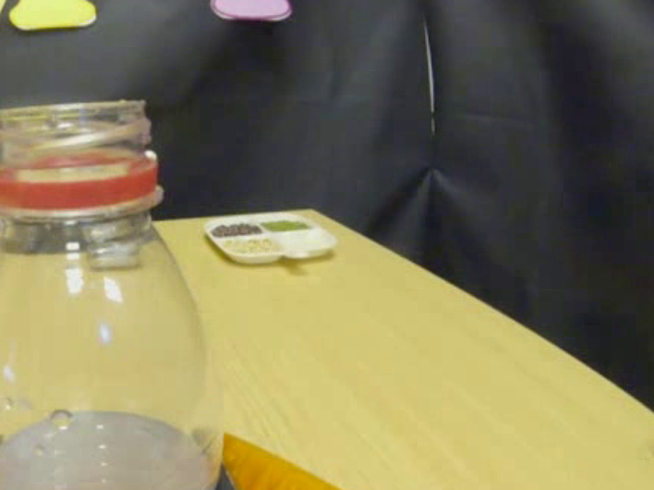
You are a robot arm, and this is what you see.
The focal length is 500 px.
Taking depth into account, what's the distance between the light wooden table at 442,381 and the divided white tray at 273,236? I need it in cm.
32 cm

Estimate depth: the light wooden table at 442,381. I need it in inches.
16 in

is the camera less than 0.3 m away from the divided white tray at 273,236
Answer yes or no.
No

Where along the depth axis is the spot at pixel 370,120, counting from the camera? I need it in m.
0.97 m

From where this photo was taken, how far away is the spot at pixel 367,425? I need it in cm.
34 cm

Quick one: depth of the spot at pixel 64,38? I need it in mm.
648 mm

